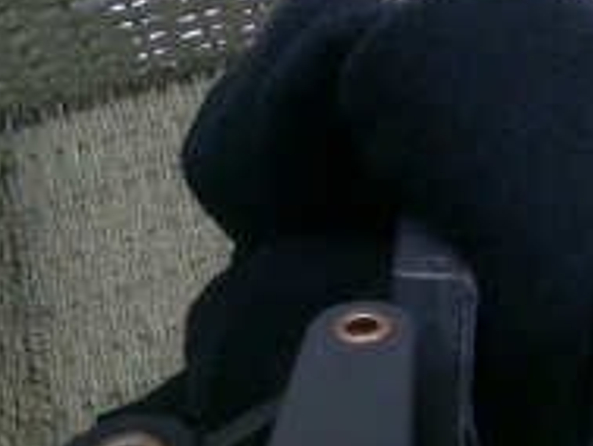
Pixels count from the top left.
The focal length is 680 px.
> Please compare the spot at pixel 534,394 and the spot at pixel 214,51 and say which is nearer to the camera. Tell me briefly.
The spot at pixel 534,394.
> What's the range from the camera to the spot at pixel 560,271 (cm)? Round it. Tell me briefly.
It's roughly 8 centimetres from the lens.
> Does the spot at pixel 447,190 sit beyond the 5 centimetres mark from the camera?
yes
> So which is further, the spot at pixel 111,20 or the spot at pixel 578,142? Tell me briefly.
The more distant is the spot at pixel 111,20.
> For this image, is the spot at pixel 167,441 less than 14 centimetres away from the camera?
yes
